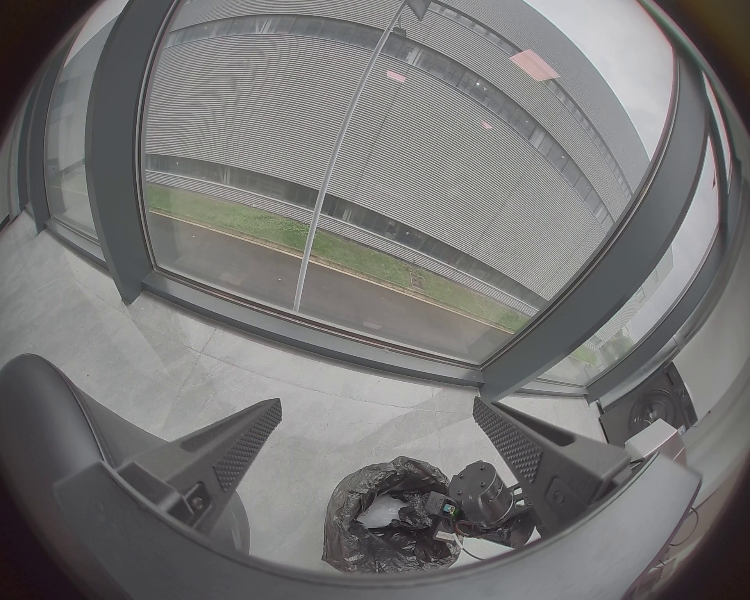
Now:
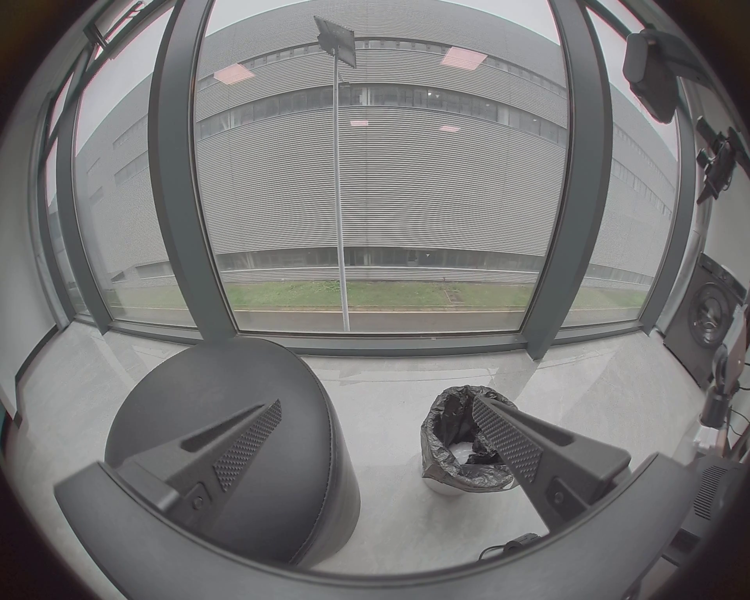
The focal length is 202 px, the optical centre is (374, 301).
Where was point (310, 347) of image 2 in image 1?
[232, 317]
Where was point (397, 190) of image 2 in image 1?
[420, 145]
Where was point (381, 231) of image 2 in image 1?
[371, 194]
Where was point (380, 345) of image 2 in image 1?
[320, 340]
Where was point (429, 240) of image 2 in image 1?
[432, 234]
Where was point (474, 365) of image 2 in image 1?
[422, 394]
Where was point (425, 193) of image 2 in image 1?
[456, 169]
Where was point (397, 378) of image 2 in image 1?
[328, 390]
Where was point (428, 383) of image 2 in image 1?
[363, 405]
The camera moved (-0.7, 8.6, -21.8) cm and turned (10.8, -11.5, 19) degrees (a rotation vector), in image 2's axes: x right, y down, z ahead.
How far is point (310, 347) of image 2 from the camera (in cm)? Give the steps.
In image 1: (232, 317)
Lens distortion: too large to triangulate
Depth by eye ≈ 80.2 cm
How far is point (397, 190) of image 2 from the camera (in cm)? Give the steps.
In image 1: (420, 145)
Lens distortion: too large to triangulate
Depth by eye ≈ 58.9 cm
